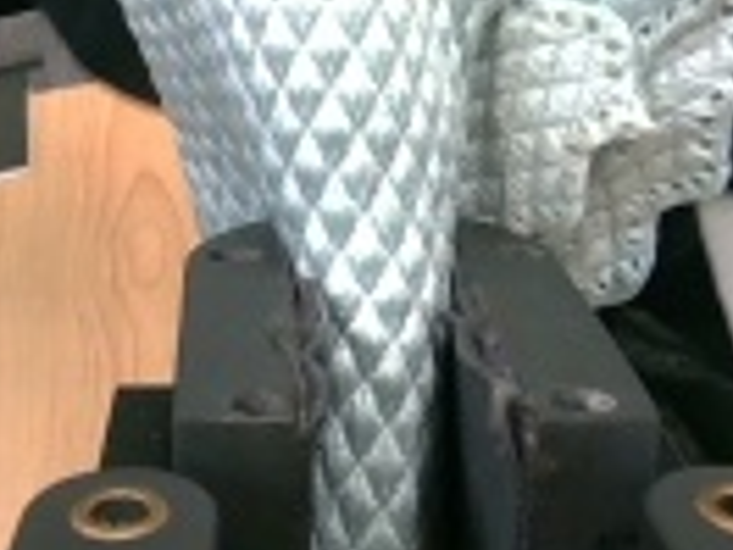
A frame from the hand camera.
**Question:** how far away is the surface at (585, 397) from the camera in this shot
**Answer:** Its depth is about 0.08 m.

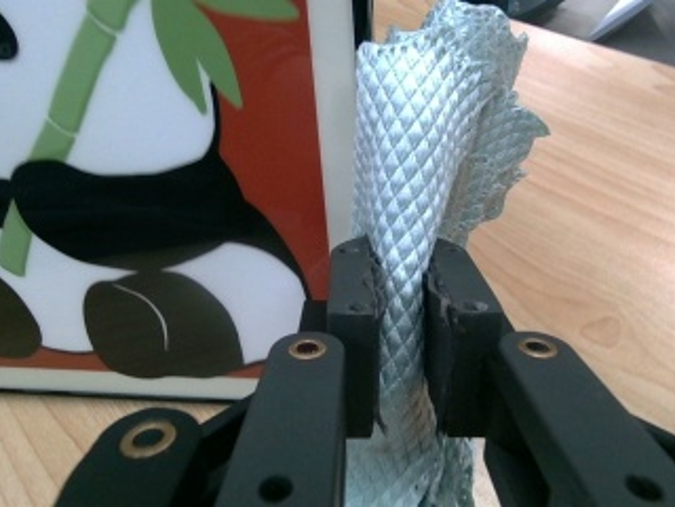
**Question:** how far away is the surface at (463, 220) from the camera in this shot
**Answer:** Its depth is about 0.12 m.

